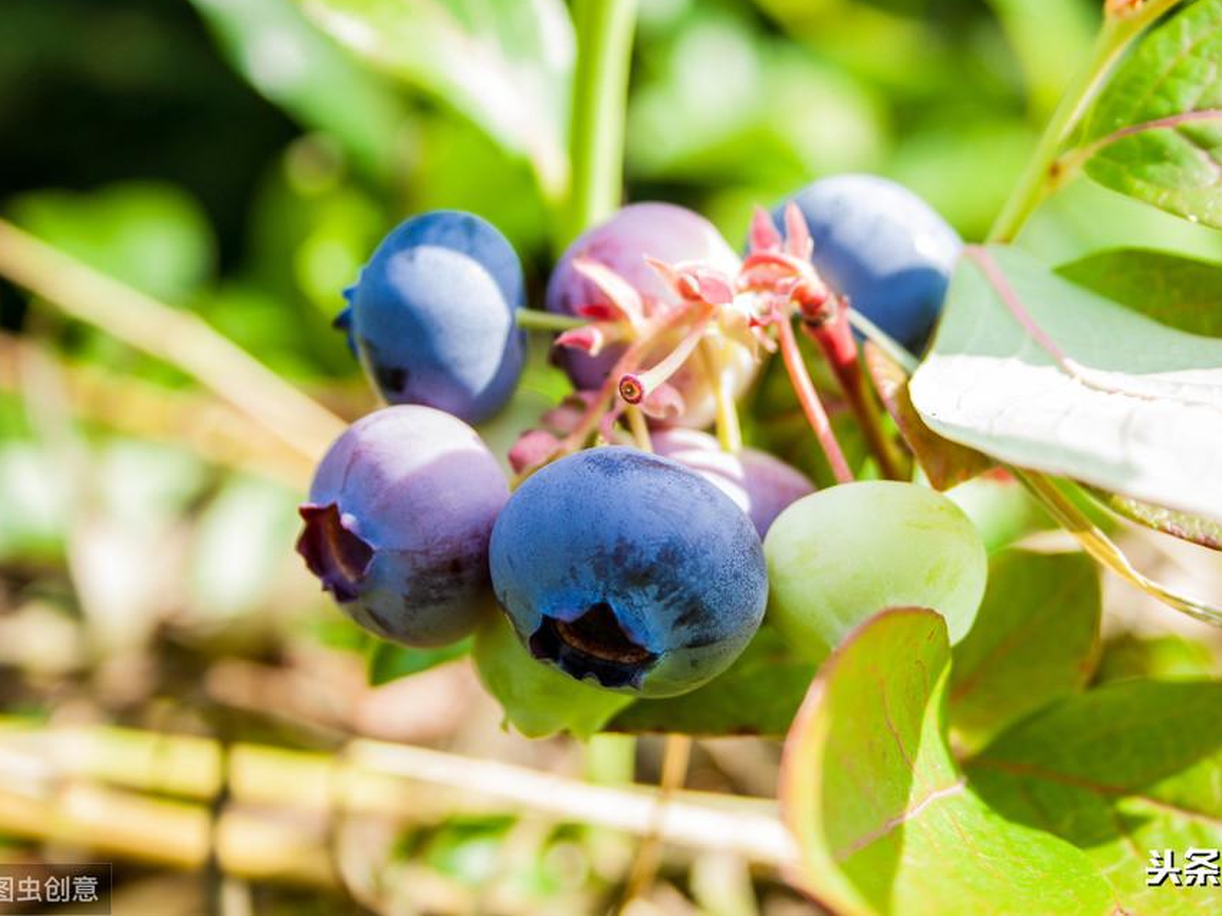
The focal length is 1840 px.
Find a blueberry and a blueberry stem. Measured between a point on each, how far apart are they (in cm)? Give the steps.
Blueberry: pixel (628, 571), depth ≈ 9.3 cm
Blueberry stem: pixel (810, 399), depth ≈ 10.7 cm
Difference in the image plane ≈ 1.3 cm
Depth difference = 10.7 - 9.3 = 1.4 cm
Straight-line distance = sqrt(difference in the image plane^2 + depth difference^2) = sqrt(1.3^2 + 1.4^2) = 1.9 cm
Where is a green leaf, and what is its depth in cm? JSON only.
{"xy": [1170, 411], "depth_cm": 9.0}
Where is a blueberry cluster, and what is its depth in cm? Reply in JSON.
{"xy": [621, 440], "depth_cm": 10.7}
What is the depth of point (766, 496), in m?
0.107
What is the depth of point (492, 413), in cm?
11.5
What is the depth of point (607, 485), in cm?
9.4
